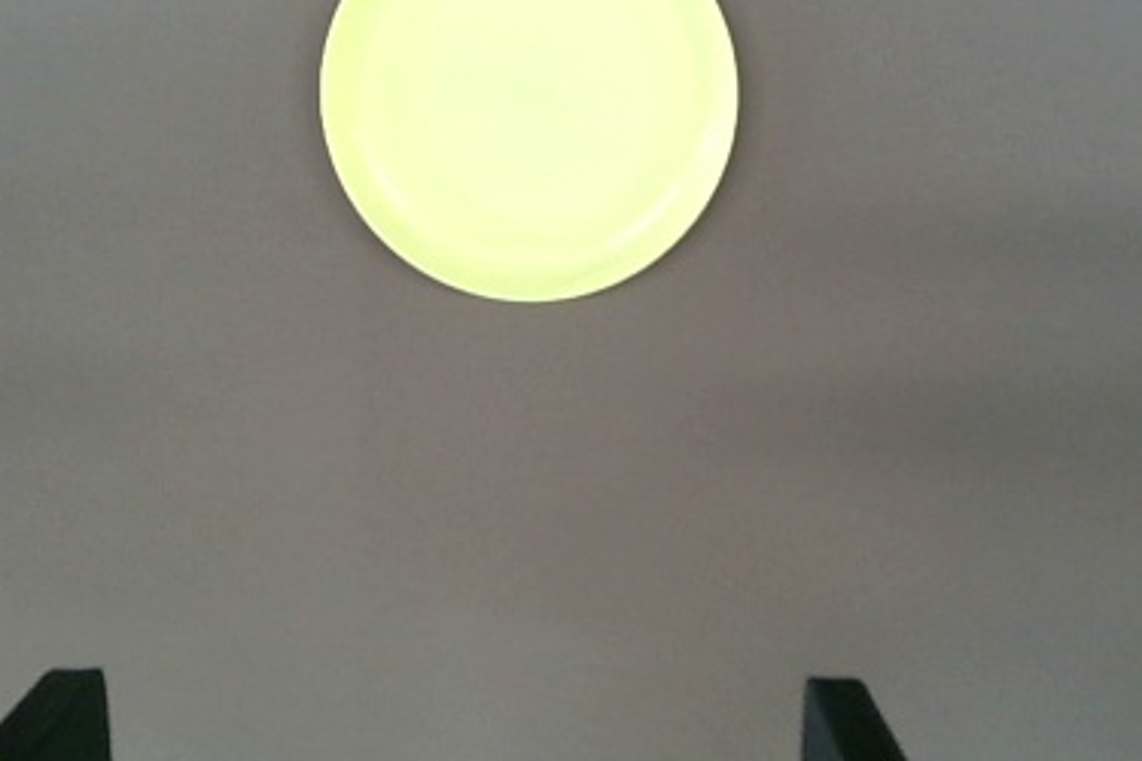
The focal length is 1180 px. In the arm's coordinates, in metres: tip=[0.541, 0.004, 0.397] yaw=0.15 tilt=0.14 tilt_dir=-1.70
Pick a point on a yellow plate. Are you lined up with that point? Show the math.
Yellow plate: pixel (528, 59)
Going straight down, the gripper lands at: (547, 194)
Offset right in the image ~ -0.008 m
Offset up in the image ~ 0.062 m
Image right, in the arm's axes = (cos(yaw), sin(yaw)) = (cos(0.15), sin(0.15)) = (0.989, 0.149)
Image up, in the arm's axes = (-sin(yaw), cos(yaw)) = (-0.149, 0.989)
Move = offset right * image right + offset up * image up = -0.008 * (0.989, 0.149) + 0.062 * (-0.149, 0.989) = (-0.017, 0.060) m
New position = tip + move = (0.541, 0.004) + (-0.017, 0.060) = (0.524, 0.064) m
Distance to move = sqrt((-0.017)**2 + 0.060**2) = 0.062 m
Lined up (within 0.02 m)? 0.062 >= 0.02, so no
